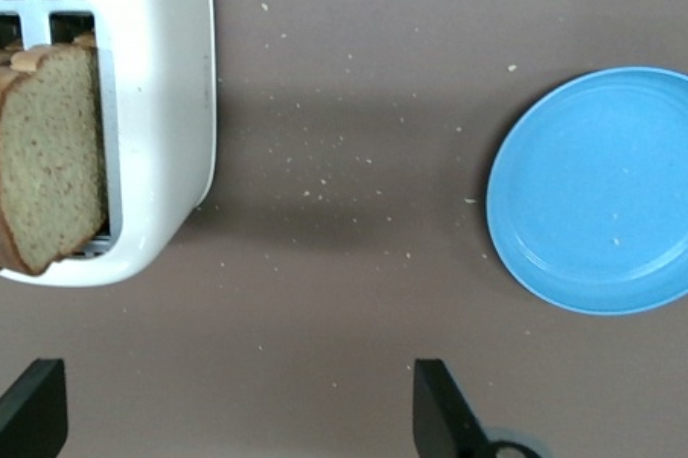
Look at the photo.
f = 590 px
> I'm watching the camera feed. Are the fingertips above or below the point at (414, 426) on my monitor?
The fingertips appear above the point at (414, 426) in the photo.
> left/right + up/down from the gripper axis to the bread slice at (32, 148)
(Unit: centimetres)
You'd move 10.5 cm left and 5.2 cm up.
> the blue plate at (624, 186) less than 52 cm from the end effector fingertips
Yes
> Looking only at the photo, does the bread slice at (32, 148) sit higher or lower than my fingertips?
The bread slice at (32, 148) is higher in the photo.
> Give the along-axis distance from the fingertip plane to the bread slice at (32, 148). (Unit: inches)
Still 4.5 in.
